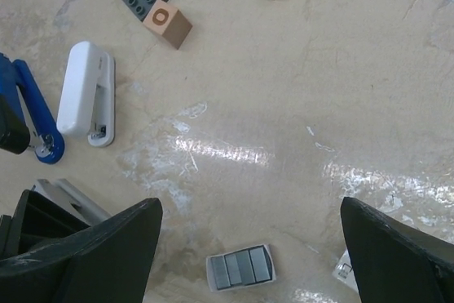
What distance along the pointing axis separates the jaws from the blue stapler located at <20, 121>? 6.5 in
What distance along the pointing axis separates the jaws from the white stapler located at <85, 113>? 6.1 in
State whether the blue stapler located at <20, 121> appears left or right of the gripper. left
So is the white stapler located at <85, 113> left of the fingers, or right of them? left
